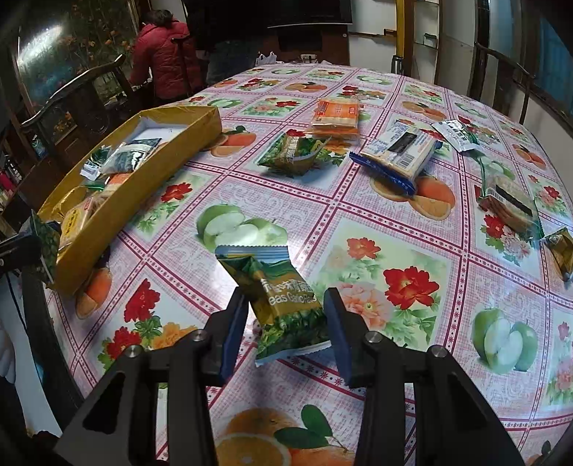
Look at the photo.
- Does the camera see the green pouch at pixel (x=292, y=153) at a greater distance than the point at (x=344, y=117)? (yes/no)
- No.
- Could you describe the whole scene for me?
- A long table covered with a cloth of flowers and fruit fills most of the view, with several colorful packets spread over it and an open cardboard box holding more on the left. Two black gripper fingers come in from the bottom around a green and gold packet. In the background there are dark wooden chairs and a person in a red jacket facing away.
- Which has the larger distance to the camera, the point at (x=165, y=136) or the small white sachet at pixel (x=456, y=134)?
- The point at (x=165, y=136).
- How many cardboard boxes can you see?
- There is one cardboard box.
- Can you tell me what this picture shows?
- A black two-fingered gripper is reaching around a shiny packet on a patterned table, with more packets scattered beyond it and in a box to the left.
